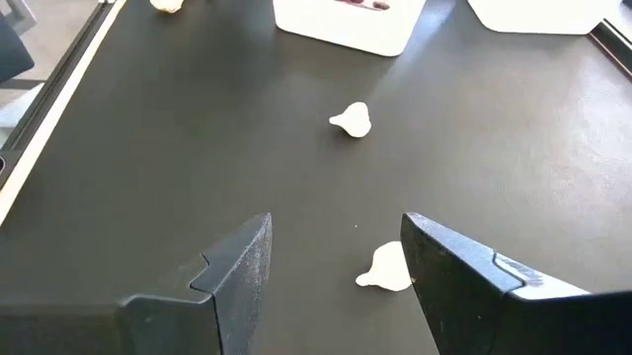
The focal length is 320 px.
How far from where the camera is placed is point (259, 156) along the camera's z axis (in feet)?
1.035

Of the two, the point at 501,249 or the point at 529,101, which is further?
the point at 529,101

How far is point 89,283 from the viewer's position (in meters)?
0.235

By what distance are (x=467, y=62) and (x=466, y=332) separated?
450mm

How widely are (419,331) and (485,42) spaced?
0.431m

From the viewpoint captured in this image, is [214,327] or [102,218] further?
[102,218]

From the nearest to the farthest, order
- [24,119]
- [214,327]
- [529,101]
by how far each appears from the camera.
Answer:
[214,327], [24,119], [529,101]

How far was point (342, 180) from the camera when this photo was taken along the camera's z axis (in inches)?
12.05

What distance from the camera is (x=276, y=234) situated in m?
0.270

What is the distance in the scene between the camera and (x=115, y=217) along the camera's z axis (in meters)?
0.266

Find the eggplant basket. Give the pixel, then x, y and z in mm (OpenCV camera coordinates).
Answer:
[348,22], at (43, -200, 410)

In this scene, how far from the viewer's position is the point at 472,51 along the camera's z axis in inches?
17.93

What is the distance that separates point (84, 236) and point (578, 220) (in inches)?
17.18

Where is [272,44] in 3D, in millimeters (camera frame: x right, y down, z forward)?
(-56, -176, 424)

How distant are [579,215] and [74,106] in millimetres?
518

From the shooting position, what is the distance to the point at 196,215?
0.273m

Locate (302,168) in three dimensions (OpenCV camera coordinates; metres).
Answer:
(-0.012, -0.010, 0.311)

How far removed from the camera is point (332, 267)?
25.7cm
